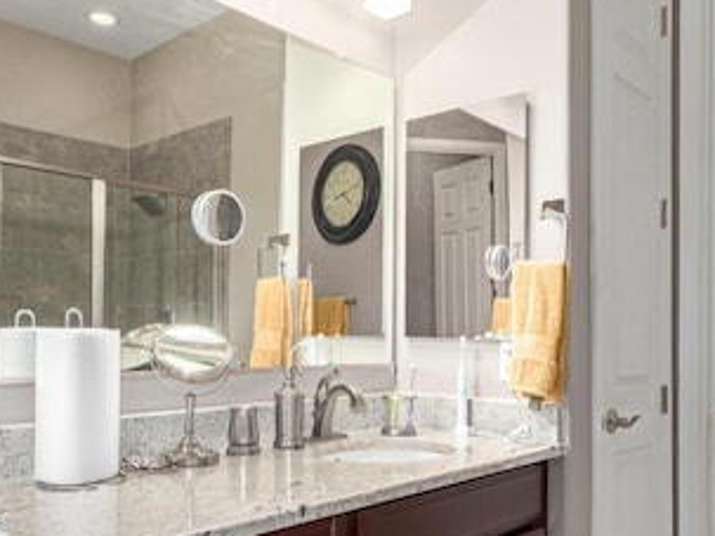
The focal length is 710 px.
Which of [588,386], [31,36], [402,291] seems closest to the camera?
[31,36]

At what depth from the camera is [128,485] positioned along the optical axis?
4.19ft

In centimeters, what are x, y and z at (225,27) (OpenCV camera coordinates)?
(-33, -60, 187)

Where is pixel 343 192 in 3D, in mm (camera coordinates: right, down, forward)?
(-40, -218, 2156)

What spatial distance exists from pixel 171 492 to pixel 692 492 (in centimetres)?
181

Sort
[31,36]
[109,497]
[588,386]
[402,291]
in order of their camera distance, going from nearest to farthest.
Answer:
[109,497] → [31,36] → [588,386] → [402,291]

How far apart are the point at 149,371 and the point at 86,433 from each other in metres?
0.34

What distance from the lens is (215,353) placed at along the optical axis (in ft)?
5.42

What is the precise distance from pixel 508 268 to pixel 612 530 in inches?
31.4

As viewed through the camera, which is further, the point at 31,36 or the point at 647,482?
the point at 647,482

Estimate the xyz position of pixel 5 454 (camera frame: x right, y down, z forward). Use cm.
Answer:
(-65, 35, 130)

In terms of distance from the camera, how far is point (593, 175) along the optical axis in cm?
197

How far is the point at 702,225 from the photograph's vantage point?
7.77 ft

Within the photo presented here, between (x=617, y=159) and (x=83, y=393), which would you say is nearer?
(x=83, y=393)

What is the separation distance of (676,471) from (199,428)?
1605 millimetres

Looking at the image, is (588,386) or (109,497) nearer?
(109,497)

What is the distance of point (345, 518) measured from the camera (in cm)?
123

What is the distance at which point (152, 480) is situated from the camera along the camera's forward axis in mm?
1329

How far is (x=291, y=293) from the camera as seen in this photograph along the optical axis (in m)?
1.98

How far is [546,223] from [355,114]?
69 centimetres

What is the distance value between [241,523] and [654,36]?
207 cm

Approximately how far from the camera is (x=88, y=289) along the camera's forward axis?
151cm

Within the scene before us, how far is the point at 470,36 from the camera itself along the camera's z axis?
217 cm
